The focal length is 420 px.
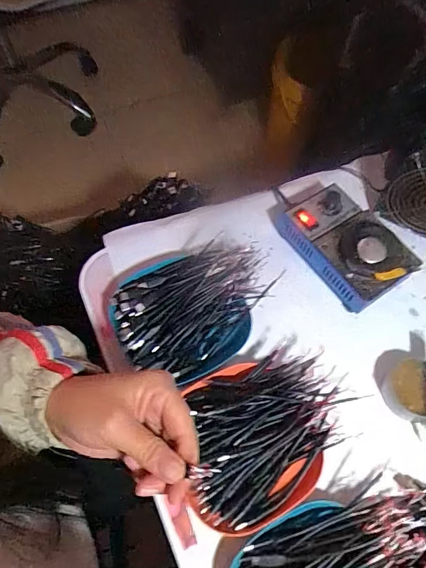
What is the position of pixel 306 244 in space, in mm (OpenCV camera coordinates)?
(113, -48, 501)

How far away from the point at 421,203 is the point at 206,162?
42.07 inches

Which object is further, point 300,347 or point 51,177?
point 51,177

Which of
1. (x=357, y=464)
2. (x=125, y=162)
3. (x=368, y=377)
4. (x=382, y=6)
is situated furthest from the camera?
(x=125, y=162)

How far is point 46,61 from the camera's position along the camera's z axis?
3.779 feet

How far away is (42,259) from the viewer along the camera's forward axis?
0.64 m

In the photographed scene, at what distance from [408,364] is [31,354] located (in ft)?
1.22

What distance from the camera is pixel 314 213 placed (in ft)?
1.69

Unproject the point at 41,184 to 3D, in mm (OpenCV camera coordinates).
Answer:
(-611, -355, 1479)

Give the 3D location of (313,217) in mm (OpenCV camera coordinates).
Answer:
(123, -82, 510)

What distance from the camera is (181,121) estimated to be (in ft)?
4.59

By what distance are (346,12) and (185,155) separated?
89.6 cm

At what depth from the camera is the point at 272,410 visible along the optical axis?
401mm

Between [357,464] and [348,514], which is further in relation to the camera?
[357,464]

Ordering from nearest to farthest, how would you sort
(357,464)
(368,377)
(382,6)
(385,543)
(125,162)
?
(385,543), (357,464), (368,377), (382,6), (125,162)

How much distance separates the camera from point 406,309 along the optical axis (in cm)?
50.3

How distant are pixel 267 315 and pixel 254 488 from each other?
0.18 metres

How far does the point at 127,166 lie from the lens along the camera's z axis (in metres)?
1.45

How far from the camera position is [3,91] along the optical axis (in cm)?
122.9

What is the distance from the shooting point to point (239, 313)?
0.46 metres

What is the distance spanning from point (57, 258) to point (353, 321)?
1.456ft

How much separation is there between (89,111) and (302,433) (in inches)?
46.47

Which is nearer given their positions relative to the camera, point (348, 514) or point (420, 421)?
point (348, 514)
